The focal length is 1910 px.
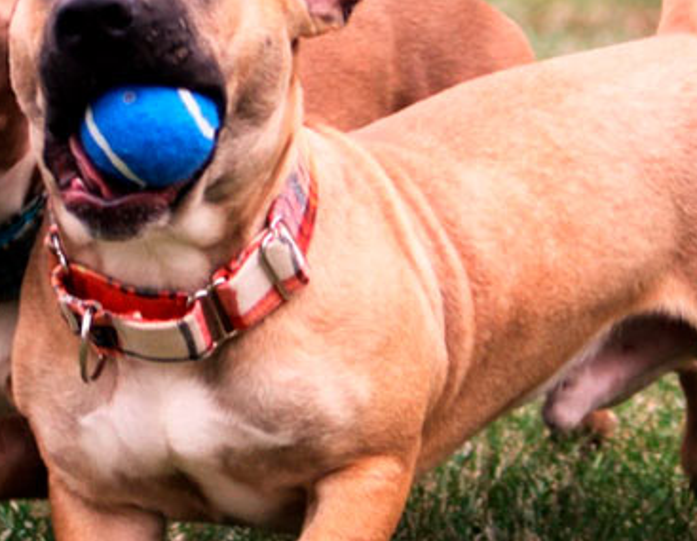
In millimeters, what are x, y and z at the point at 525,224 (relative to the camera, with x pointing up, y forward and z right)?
(70, 2958, 272)

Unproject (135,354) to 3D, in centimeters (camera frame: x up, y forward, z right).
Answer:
(-11, 252, -28)

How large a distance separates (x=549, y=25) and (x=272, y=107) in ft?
14.9

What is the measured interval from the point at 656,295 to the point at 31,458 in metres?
1.02

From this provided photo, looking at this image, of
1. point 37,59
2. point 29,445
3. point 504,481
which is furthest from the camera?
point 504,481

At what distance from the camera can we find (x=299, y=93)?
255 centimetres

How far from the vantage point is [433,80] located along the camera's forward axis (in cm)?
385

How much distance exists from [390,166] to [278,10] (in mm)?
502

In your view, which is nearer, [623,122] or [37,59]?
[37,59]

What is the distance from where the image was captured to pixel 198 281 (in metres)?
2.52

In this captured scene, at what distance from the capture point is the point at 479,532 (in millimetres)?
3302

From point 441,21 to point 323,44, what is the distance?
293 mm

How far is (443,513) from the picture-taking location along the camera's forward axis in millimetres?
3350

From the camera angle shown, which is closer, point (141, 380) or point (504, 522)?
point (141, 380)

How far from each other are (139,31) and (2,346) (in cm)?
80

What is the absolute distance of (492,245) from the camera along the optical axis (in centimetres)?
292

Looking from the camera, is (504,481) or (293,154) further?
(504,481)

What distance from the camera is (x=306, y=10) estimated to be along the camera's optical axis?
8.69 feet

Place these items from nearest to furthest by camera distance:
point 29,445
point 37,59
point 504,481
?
point 37,59 < point 29,445 < point 504,481

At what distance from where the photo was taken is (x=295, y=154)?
257 cm

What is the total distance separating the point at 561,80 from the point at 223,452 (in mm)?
961

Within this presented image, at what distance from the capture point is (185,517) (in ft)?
9.05

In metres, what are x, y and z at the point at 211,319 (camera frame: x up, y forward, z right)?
(-0.06, 2.48, -0.18)
